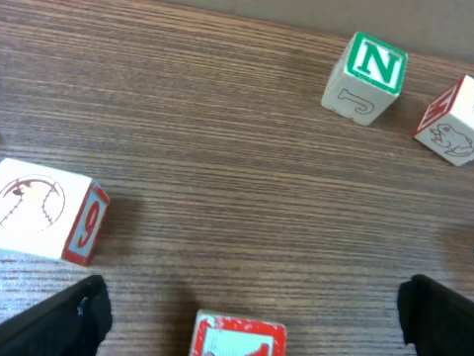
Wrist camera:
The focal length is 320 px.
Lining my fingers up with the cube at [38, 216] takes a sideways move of 7.2 cm left.
